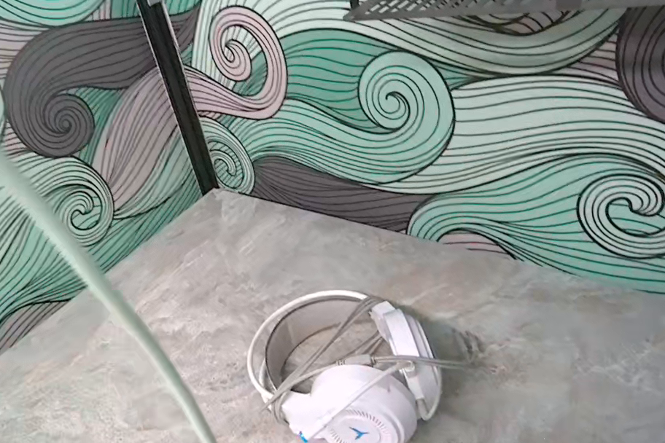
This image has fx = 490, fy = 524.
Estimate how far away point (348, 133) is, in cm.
75.3
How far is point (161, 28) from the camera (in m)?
0.888
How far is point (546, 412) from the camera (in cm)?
47.5
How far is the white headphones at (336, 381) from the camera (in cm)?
46.9
